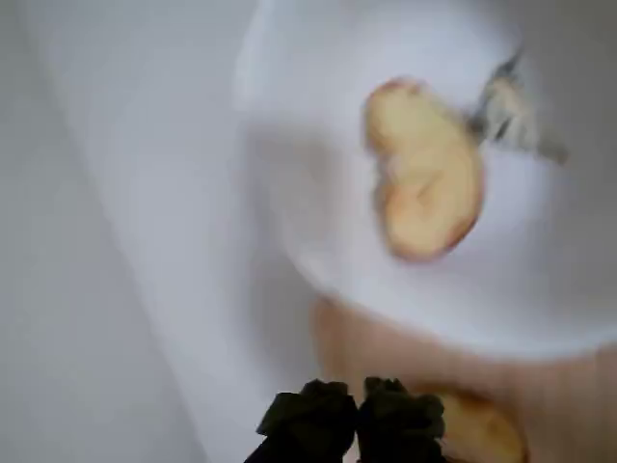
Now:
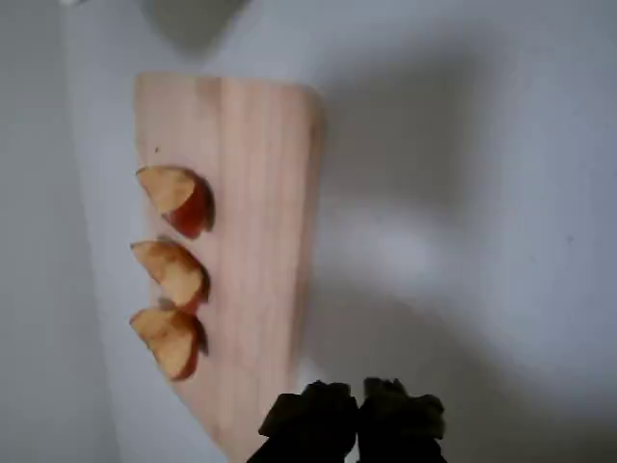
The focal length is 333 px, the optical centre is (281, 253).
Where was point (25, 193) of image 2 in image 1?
[122, 384]
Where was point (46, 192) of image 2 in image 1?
[141, 372]
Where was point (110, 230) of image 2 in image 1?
[237, 387]
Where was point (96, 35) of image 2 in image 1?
[197, 209]
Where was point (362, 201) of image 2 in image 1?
out of view
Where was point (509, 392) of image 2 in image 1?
out of view
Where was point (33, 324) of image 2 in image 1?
out of view
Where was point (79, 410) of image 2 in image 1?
out of view
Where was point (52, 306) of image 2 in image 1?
out of view
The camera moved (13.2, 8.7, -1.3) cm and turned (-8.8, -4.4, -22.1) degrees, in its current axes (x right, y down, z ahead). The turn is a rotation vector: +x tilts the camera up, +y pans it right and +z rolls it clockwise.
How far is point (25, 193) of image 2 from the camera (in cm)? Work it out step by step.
In image 1: (122, 384)
Lens distortion: small
Without the rotation = (122, 384) rotated by (8.8, 4.4, 22.1) degrees = (131, 267)
Disparity in x = 131 - 25 = 106 px
Pixels from centre = 131 - 281 = -150 px
Depth = (focal length * move right - pixels from centre * move ahead) / disparity = (333 * 13.2 - (-150) * (-1.3)) / 106 = (4395.6 - 195) / 106 = 4200.6 / 106 = 39.6 cm
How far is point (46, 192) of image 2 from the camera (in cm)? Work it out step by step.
In image 1: (141, 372)
Lens distortion: small
Without the rotation = (141, 372) rotated by (8.8, 4.4, 22.1) degrees = (151, 263)
Disparity in x = 151 - 46 = 105 px
Pixels from centre = 151 - 281 = -130 px
Depth = (focal length * move right - pixels from centre * move ahead) / disparity = (333 * 13.2 - (-130) * (-1.3)) / 105 = (4395.6 - 169) / 105 = 4226.6 / 105 = 40.3 cm
